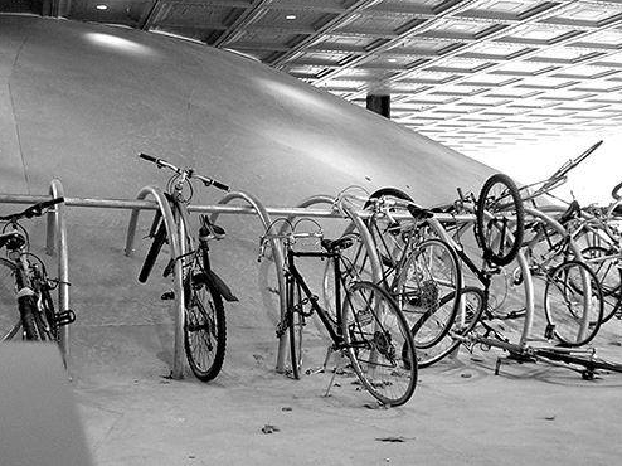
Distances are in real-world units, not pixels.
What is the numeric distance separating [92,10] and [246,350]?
813 cm

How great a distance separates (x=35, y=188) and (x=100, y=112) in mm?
2205

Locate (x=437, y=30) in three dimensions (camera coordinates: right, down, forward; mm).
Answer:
(2005, -3207, 13447)

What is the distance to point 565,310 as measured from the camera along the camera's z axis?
809 cm

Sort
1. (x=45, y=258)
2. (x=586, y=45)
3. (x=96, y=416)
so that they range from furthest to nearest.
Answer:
(x=586, y=45), (x=45, y=258), (x=96, y=416)

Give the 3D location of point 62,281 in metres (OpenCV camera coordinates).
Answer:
(-1.48, 0.29, 4.96)

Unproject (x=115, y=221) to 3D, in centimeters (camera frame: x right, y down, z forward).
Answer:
(-175, -11, 747)

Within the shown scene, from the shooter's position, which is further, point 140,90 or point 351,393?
point 140,90

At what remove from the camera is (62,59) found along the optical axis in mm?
10832

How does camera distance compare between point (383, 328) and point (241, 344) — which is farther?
point (241, 344)

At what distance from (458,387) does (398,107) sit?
1601cm

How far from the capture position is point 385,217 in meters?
6.27

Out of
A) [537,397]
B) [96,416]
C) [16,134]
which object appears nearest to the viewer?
[96,416]

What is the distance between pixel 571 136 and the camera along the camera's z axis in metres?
26.5

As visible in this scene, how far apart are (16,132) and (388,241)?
4007 millimetres

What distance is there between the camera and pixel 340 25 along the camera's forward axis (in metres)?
13.1

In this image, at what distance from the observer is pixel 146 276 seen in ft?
19.9

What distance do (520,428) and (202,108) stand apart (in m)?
7.27

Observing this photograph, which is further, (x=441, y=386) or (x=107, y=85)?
(x=107, y=85)

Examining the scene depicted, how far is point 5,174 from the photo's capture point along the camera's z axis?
7.71 metres

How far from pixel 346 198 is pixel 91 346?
216 centimetres

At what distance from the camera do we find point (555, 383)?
5.62 metres

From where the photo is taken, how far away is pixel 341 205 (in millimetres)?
6149
